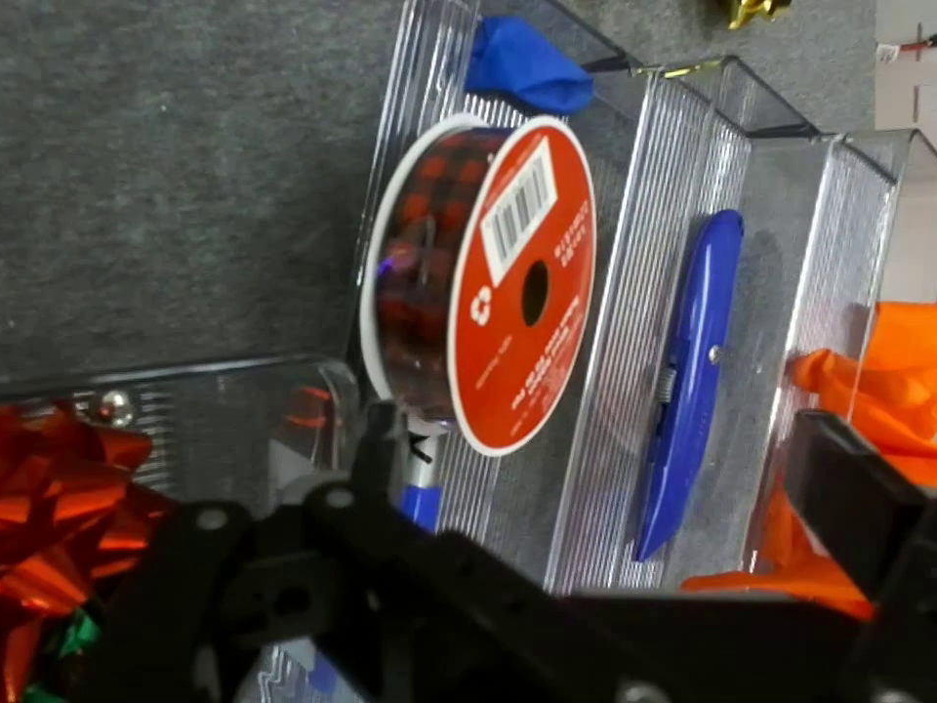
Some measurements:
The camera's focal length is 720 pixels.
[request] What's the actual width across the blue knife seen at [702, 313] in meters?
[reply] 0.03 metres.
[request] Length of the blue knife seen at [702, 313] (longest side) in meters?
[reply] 0.16 metres.
